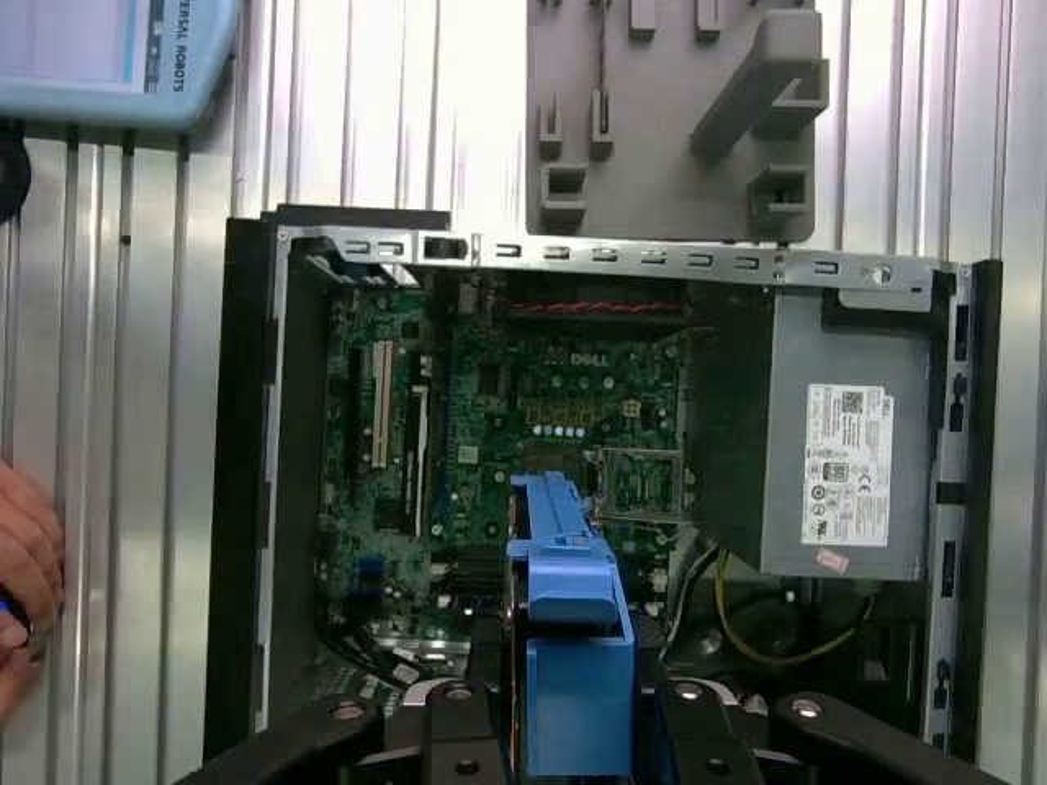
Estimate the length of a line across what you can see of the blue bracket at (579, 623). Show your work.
Physical size ≈ 2.0 cm
Endpoints: (529, 628), (628, 620)
Apparent size = √((628 - 529)² + (628 - 620)²) = 99 px
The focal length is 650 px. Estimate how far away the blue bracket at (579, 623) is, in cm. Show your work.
Depth = focal length × physical size / apparent size = 650 × 2.0 / 99 = 13.1 cm
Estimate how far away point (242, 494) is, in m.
0.294
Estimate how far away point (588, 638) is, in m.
0.127
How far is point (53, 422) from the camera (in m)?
0.467
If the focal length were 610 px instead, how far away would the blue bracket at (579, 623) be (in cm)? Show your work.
Depth = focal length × physical size / apparent size = 610 × 2.0 / 99 = 12.3 cm
